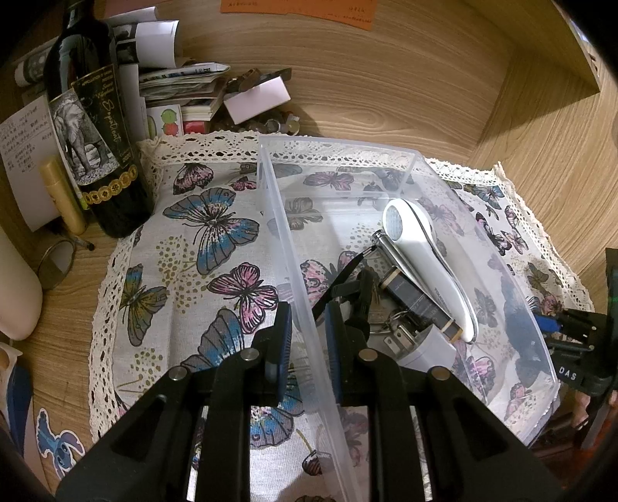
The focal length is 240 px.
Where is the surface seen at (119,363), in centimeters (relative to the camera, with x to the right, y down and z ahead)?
(-12.9, 7.8, 10.8)

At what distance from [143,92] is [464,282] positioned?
0.363 m

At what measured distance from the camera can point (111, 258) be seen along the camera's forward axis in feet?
0.545

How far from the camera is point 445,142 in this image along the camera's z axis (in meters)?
0.384

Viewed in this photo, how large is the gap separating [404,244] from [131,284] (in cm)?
23.2

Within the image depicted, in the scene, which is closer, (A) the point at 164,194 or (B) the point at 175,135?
(B) the point at 175,135

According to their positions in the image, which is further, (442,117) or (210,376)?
(442,117)

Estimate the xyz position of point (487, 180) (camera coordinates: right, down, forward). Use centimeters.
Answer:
(35.2, -13.6, 35.6)

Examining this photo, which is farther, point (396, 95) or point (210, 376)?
point (396, 95)

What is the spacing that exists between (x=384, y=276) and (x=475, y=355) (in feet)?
0.375

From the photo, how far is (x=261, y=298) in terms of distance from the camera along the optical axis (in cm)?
16.3

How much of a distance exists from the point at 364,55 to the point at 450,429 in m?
0.388

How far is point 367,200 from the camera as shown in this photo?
9.83 inches

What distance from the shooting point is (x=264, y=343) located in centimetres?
8.7

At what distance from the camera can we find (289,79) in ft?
0.848

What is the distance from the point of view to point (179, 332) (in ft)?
0.444

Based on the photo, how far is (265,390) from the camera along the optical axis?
0.212 ft

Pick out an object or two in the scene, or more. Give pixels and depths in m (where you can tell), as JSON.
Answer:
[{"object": "clear plastic bin", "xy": [405, 153]}, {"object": "butterfly cloth", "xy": [201, 239], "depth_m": 0.186}, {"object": "dark rectangular bottle", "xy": [418, 302], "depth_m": 0.159}]
